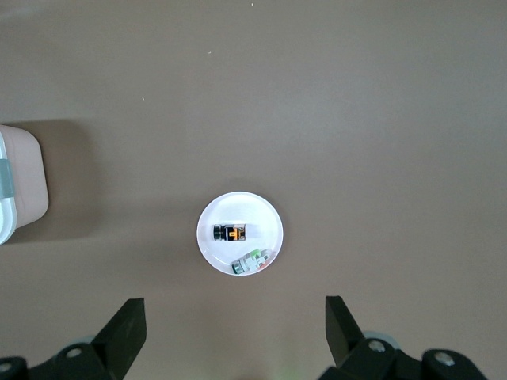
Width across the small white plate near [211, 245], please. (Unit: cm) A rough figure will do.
About 19 centimetres

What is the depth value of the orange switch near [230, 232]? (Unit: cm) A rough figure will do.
About 65 centimetres

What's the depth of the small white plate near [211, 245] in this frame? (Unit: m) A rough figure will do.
About 0.67 metres

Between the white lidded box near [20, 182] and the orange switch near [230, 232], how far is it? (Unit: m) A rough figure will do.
About 0.40 metres

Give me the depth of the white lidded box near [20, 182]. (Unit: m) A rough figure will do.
About 0.55 metres

